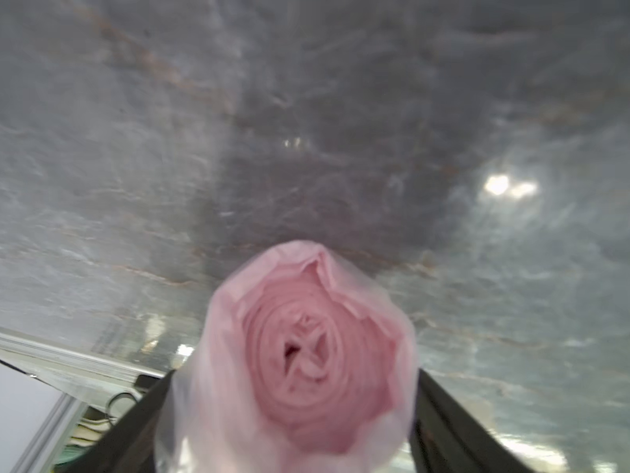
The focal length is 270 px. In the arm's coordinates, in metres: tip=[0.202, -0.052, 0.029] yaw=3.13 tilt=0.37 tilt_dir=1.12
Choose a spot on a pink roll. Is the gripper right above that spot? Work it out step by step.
Pink roll: at (330, 412)
Going straight down, the gripper lands at: (298, 322)
Error right in the image ~ 0.012 m
Error up in the image ~ 0.032 m, ignoring height (the point only appears below the landing spot because of the viewpoint)
Image right, in the arm's axes = (cos(yaw), sin(yaw)) = (cos(3.13), sin(3.13)) = (-1.000, 0.012)
Image up, in the arm's axes = (-sin(yaw), cos(yaw)) = (-0.012, -1.000)
Move = error right * image right + error up * image up = 0.012 * (-1.000, 0.012) + 0.032 * (-0.012, -1.000) = (-0.012, -0.032) m
New position = tip + move = (0.202, -0.052) + (-0.012, -0.032) = (0.190, -0.084) m
Distance to move = sqrt((-0.012)**2 + (-0.032)**2) = 0.034 m
Lined up (within 0.02 m)? 0.034 >= 0.02, so no
